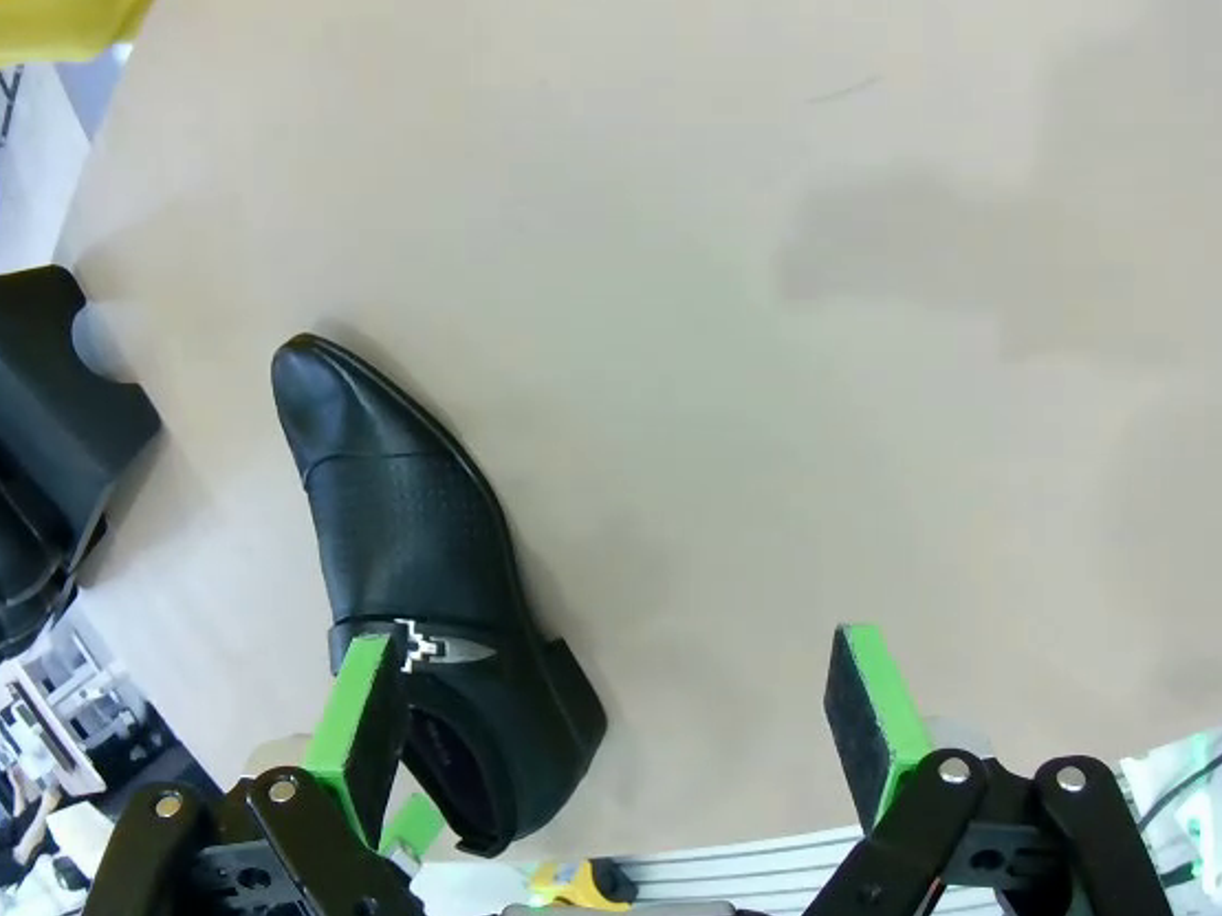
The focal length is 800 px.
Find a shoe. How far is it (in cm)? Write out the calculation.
Position in the image: (408, 516)
Edges: (331, 628), (510, 537)
Size in the image = √((510 - 331)² + (628 - 537)²) = 201 px
True size ≈ 9.9 cm
Depth = focal length × true size / size in the image = 800 × 9.9 / 201 = 39.4 cm
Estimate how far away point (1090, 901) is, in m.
0.064
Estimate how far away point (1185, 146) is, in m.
0.192
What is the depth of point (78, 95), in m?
1.906
